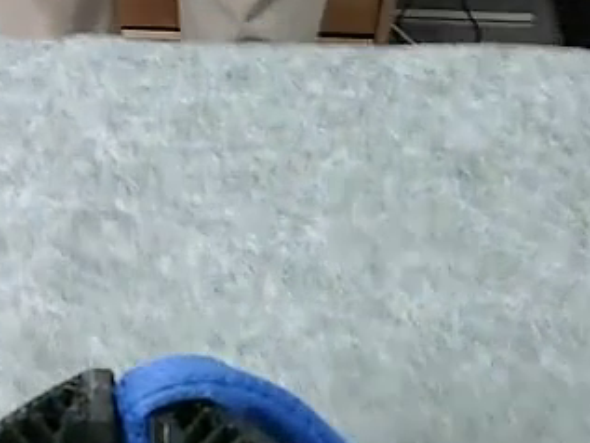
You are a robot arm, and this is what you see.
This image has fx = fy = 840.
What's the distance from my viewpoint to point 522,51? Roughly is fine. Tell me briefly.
384 millimeters.
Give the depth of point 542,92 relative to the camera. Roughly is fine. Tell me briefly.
Somewhere near 369 millimeters.
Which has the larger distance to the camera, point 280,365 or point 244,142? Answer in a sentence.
Point 244,142 lies farther out.
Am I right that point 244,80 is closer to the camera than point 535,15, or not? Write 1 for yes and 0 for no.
1
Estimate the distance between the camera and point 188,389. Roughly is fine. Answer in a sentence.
It's roughly 127 millimeters from the lens.
